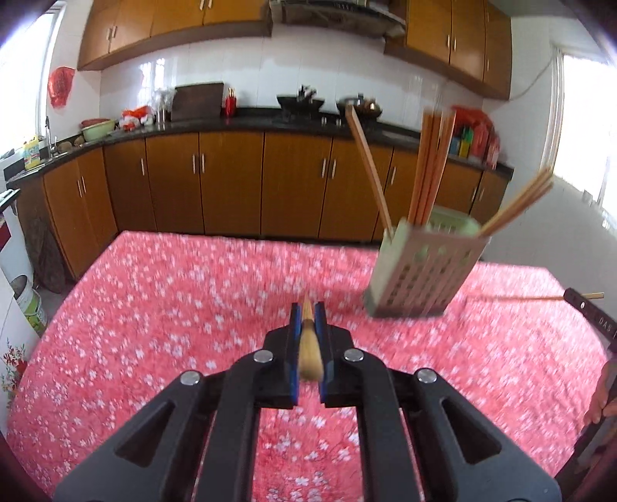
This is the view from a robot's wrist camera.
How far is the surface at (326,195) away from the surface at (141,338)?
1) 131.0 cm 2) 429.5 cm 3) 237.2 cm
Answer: 1
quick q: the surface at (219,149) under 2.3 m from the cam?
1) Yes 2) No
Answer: 1
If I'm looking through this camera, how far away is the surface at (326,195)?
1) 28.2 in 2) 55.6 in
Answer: 2
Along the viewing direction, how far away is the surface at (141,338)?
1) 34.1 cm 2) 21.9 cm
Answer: 2
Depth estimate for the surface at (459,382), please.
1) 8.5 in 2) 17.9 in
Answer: 1
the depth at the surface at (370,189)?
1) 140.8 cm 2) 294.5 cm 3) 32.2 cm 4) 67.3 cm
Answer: 1
